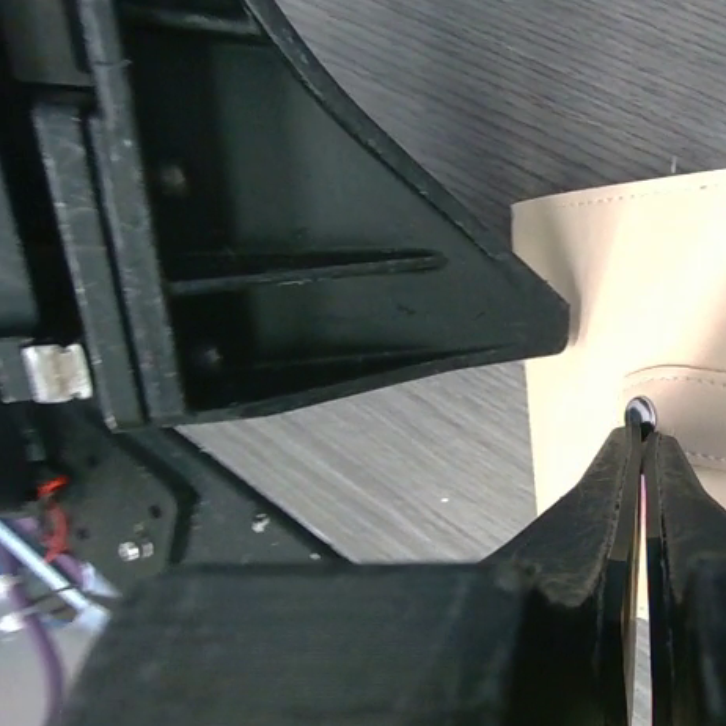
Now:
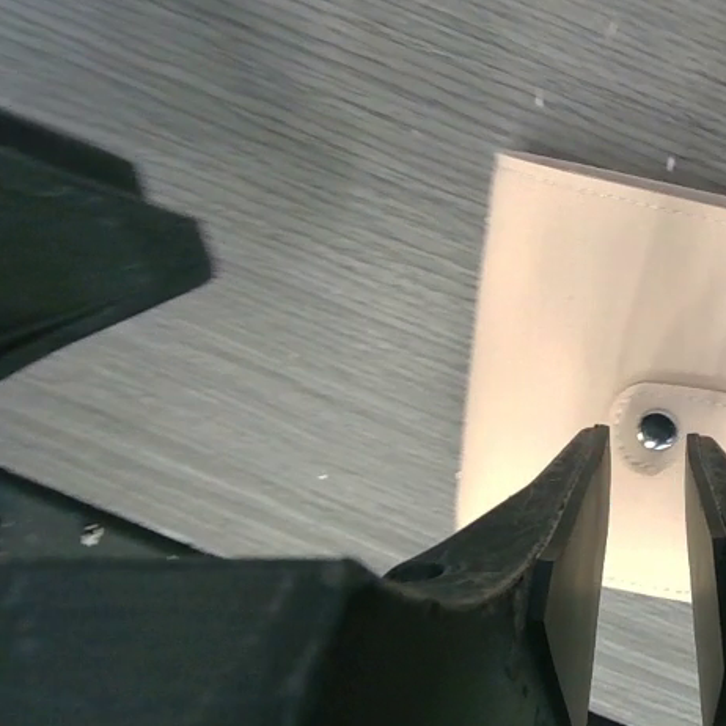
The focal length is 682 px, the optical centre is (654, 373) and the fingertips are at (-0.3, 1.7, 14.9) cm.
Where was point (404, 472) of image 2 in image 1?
[513, 505]
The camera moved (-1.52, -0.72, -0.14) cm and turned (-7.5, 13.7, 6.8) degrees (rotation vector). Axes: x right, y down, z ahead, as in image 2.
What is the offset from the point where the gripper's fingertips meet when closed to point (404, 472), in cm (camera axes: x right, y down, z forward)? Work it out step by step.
In image 1: (513, 505)
Lens distortion: small
With the camera's turn undone = (513, 505) rotated by (7.5, -13.7, -6.8) degrees = (348, 447)
Parallax in x = 348 − 404 = -56 px
Pixels from centre = 348 − 654 = -306 px
Depth = (focal length × move right − pixels from centre × move ahead) ÷ parallax = (682 × (-1.52) − (-306) × (-0.14)) ÷ (-56) = (-1036.64 − 42.84) ÷ (-56) = -1079.48 ÷ (-56) = 19.3 cm
Right of the camera = (x − centre x) × depth ÷ focal length = (404 − 654) × 19.3 ÷ 682 = -7.1 cm
Down from the camera = (y − centre y) × depth ÷ focal length = (472 − 373) × 19.3 ÷ 682 = 2.8 cm
From the fingertips = (right, down, depth) − fingertips = (-7.1, 2.8, 19.3) − (-0.3, 1.7, 14.9) = (-6.8, 1.1, 4.4) cm
Is that point where the fingertips would close? no
